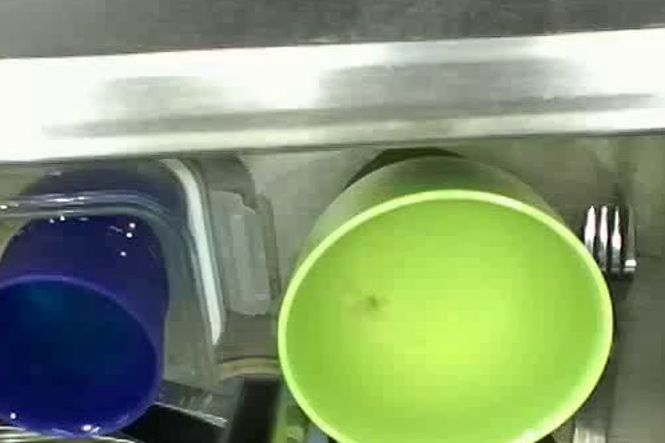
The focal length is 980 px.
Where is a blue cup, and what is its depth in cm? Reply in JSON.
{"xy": [60, 328], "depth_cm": 44.1}
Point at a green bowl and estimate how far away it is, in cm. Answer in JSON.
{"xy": [446, 326], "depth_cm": 47.9}
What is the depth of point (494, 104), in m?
0.326
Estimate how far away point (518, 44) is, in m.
0.319
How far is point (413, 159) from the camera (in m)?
0.443
